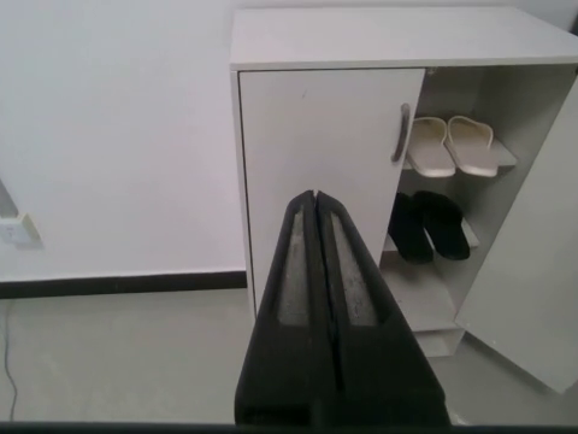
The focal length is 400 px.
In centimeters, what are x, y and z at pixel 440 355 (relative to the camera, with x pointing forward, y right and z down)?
(105.7, 40.5, 37.1)

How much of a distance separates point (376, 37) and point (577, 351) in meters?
0.713

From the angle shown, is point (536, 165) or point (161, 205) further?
point (161, 205)

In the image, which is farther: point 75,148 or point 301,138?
point 75,148

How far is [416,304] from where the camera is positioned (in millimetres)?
1011

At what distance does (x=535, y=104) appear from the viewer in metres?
0.681

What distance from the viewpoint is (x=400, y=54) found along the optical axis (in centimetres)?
52.0

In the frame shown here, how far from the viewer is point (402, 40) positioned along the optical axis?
569mm

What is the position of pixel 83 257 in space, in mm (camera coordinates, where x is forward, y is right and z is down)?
(1081, -571, 112)

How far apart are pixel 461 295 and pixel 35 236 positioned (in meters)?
1.086

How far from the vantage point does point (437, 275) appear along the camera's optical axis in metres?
1.077

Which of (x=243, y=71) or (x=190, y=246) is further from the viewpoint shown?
(x=190, y=246)

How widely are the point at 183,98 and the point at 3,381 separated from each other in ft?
2.846

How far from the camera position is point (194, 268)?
1.144 metres

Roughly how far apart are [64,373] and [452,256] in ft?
3.286

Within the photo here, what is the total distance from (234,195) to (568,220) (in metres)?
0.680

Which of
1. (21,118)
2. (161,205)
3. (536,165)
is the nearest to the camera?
(536,165)

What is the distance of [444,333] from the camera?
104.5 centimetres

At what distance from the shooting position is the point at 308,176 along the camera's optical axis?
0.619 metres

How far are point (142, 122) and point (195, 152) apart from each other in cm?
12.8

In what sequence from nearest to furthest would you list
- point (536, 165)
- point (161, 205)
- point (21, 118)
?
1. point (536, 165)
2. point (21, 118)
3. point (161, 205)

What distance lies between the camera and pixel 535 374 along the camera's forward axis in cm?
86.5

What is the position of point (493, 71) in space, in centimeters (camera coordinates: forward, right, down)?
(81.0, 41.6, -29.6)
